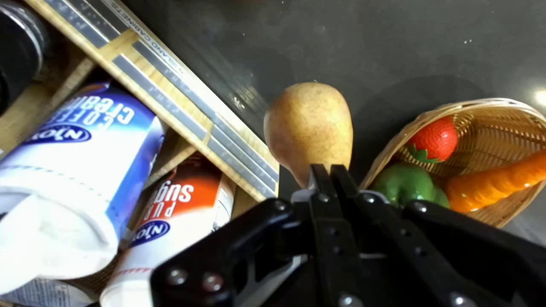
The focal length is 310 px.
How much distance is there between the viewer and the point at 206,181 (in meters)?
0.28

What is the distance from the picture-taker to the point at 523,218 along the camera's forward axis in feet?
1.36

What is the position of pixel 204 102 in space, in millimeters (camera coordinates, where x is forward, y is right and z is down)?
(300, -67, -50)

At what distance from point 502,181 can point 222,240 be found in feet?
1.02

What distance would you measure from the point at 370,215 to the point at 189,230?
0.16 m

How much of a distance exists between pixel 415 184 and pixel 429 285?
26.2cm

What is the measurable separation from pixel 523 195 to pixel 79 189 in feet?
1.25

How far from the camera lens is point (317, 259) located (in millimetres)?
86

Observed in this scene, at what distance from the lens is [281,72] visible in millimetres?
311

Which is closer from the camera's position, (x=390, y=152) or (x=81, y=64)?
(x=81, y=64)

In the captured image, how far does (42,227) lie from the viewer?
161 millimetres

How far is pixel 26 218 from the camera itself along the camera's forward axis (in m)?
0.15

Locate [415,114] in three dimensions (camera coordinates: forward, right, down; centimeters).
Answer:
(32.9, 14.8, -4.1)

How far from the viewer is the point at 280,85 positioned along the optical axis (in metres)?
0.32

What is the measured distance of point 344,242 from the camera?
0.306ft

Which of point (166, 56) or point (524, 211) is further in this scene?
point (524, 211)

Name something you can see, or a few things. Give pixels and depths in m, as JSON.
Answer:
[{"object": "sugar canister", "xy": [178, 209], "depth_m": 0.250}, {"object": "wooden organizer", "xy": [171, 96], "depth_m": 0.265}]

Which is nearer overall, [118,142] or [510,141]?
[118,142]
